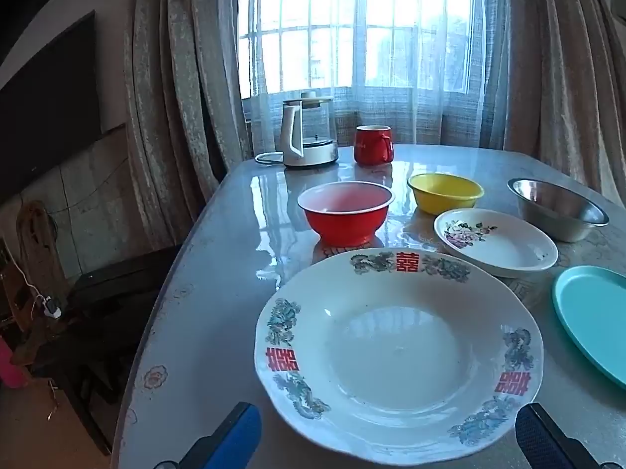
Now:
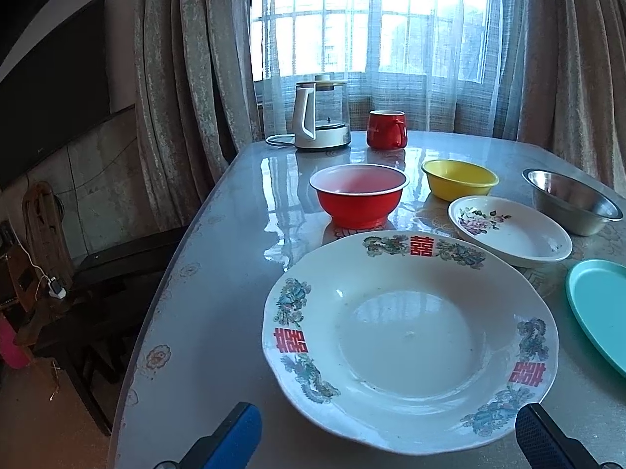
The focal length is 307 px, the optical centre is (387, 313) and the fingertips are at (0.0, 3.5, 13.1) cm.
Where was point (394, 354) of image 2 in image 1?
[383, 369]
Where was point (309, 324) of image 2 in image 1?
[299, 343]
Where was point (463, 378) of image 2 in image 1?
[450, 389]
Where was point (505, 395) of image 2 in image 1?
[491, 405]
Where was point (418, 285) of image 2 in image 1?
[405, 301]
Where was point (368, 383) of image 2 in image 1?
[358, 398]
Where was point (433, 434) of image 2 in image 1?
[422, 445]
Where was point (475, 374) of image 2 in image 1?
[463, 385]
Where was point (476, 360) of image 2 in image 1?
[463, 372]
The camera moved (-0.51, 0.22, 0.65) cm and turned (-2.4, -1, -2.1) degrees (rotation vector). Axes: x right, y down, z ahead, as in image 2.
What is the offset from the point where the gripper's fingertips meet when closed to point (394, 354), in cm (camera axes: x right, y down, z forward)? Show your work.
Same point in image 1: (383, 369)
Lens distortion: small
Corrected for the turn = (383, 369) rotated by (2.4, 1, 2.1) degrees = (387, 356)
Shift in x = 387 - 394 = -7 px, too small to triangulate
Depth ≈ 20.8 cm
Right of the camera = (x - centre x) * depth / focal length = (394 - 387) * 20.8 / 307 = 0.5 cm
Down from the camera = (y - centre y) * depth / focal length = (354 - 313) * 20.8 / 307 = 2.8 cm
Offset = (right, down, depth) - fingertips = (0.5, 2.8, 20.8) - (0.0, 3.5, 13.1) = (0.5, -0.7, 7.7) cm
Would the fingertips close on that exact spot? no
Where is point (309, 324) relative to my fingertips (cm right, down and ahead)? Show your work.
Same point in image 1: (299, 343)
Lens distortion: small
Corrected for the turn = (299, 343) rotated by (2.4, 1, 2.1) degrees = (304, 327)
Shift in x = 304 - 309 = -5 px, too small to triangulate
Depth ≈ 20.1 cm
Right of the camera = (x - centre x) * depth / focal length = (309 - 387) * 20.1 / 307 = -5.1 cm
Down from the camera = (y - centre y) * depth / focal length = (324 - 313) * 20.1 / 307 = 0.7 cm
Offset = (right, down, depth) - fingertips = (-5.1, 0.7, 20.1) - (0.0, 3.5, 13.1) = (-5.1, -2.8, 7.0) cm
Would the fingertips close on that exact spot? no
